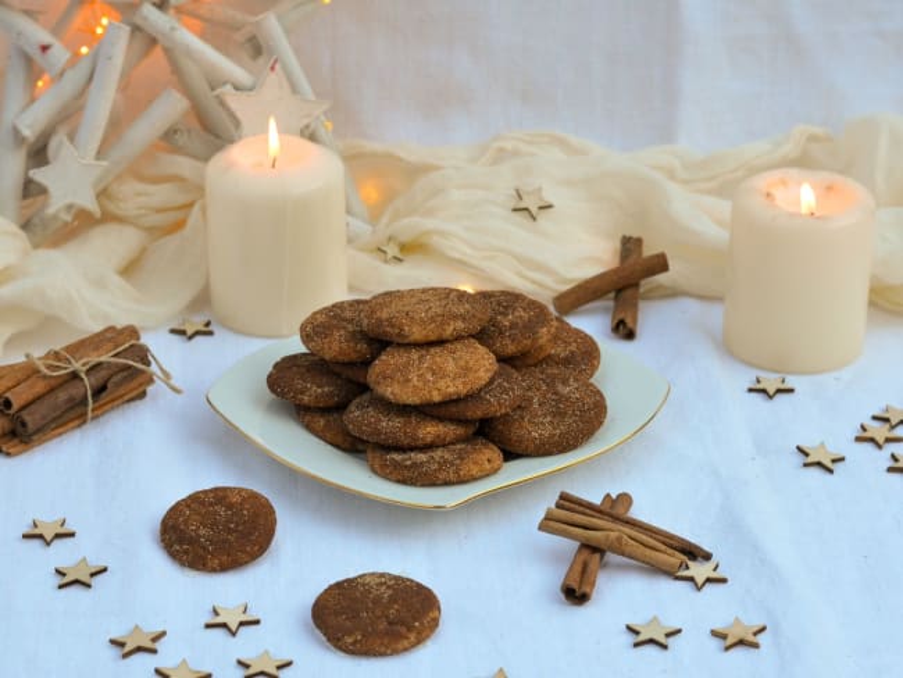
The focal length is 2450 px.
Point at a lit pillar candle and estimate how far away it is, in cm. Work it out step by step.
Pixel: (275, 232)
Endpoints: (270, 335), (272, 124)
Apparent span = √((272 - 270)² + (335 - 124)²) = 211 px
Actual span ≈ 10.8 cm
Distance = focal length × actual span / apparent span = 2450 × 10.8 / 211 = 125.4 cm
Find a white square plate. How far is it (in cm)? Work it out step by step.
Pixel: (353, 468)
Endpoints: (228, 423), (657, 410)
Apparent span = √((657 - 228)² + (423 - 410)²) = 429 px
Actual span ≈ 20.0 cm
Distance = focal length × actual span / apparent span = 2450 × 20.0 / 429 = 114.2 cm
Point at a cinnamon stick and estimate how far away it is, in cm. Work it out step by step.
Pixel: (632, 523)
Endpoints: (559, 496), (710, 555)
Apparent span = √((710 - 559)² + (555 - 496)²) = 162 px
Actual span ≈ 7.2 cm
Distance = focal length × actual span / apparent span = 2450 × 7.2 / 162 = 108.9 cm
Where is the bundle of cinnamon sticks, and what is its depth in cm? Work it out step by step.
Pixel: (611, 539)
Endpoints: (539, 530), (710, 555)
Apparent span = √((710 - 539)² + (555 - 530)²) = 173 px
Actual span ≈ 7.6 cm
Distance = focal length × actual span / apparent span = 2450 × 7.6 / 173 = 107.6 cm
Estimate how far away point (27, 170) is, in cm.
130.0
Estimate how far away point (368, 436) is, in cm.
109.8
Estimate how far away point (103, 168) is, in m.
1.289
